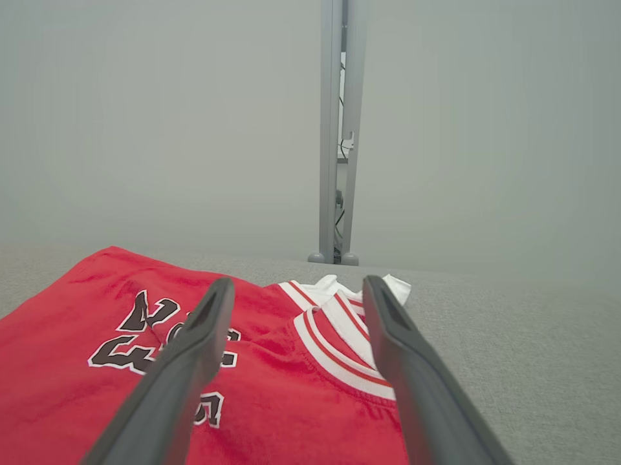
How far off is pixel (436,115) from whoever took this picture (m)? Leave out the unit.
0.596
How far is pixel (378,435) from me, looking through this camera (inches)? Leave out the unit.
7.2
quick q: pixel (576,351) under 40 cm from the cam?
Yep.
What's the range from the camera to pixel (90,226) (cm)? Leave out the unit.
76.1
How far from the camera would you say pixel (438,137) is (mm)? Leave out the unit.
609
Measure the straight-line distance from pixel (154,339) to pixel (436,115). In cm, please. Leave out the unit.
57.6
